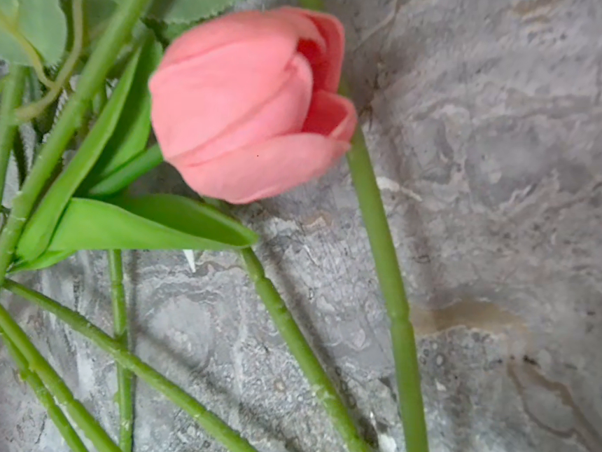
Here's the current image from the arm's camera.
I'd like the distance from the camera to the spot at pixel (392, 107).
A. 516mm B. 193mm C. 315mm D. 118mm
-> D
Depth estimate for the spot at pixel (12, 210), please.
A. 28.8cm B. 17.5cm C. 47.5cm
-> B
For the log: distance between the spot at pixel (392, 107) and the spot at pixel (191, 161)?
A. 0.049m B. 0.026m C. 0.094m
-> A
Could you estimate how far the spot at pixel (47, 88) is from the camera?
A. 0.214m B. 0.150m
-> B
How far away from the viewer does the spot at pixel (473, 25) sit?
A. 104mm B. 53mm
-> A
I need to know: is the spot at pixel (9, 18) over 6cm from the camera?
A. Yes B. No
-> A
